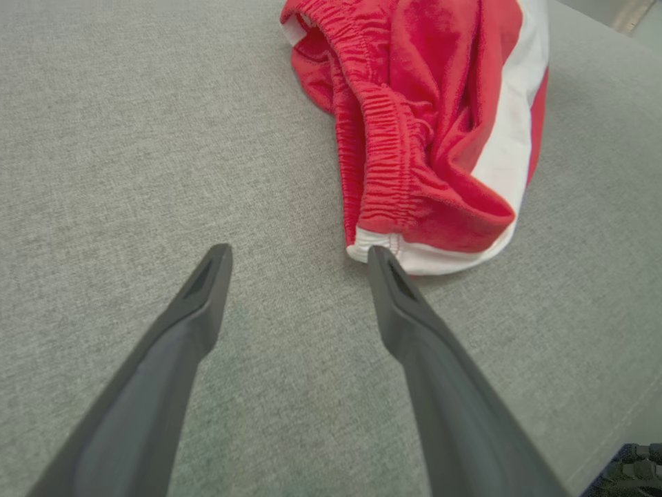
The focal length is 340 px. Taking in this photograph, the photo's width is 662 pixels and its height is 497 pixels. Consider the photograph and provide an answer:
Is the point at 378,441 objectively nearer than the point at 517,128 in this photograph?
Yes

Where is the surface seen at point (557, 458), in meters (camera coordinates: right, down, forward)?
(0.089, 0.083, 0.142)

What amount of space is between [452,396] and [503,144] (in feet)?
0.46

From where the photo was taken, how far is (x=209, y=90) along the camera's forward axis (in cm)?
18.6

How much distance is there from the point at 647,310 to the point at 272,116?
8.95 inches

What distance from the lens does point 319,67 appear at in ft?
0.64

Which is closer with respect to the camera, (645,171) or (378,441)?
(378,441)

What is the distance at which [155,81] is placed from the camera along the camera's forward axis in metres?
0.18

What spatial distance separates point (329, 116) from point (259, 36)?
0.10 metres

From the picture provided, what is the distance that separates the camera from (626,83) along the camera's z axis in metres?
0.34

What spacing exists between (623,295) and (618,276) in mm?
11

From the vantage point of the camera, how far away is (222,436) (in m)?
0.11

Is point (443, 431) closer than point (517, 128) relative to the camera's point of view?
Yes

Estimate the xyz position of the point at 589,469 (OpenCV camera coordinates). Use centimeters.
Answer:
(10.4, 8.9, 14.5)

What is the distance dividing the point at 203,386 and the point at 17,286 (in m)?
0.08

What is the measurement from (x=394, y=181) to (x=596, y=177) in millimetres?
189

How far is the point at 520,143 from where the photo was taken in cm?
17.3

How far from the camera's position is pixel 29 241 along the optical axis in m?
0.12

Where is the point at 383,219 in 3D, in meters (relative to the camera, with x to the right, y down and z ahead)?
(0.018, -0.010, 0.119)

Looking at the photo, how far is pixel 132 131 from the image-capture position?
0.16 meters

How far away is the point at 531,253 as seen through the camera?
18.2cm

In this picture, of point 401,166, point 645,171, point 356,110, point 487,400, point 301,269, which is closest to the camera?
point 487,400

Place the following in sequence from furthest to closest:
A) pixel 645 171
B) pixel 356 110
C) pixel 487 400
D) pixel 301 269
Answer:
pixel 645 171 → pixel 356 110 → pixel 301 269 → pixel 487 400
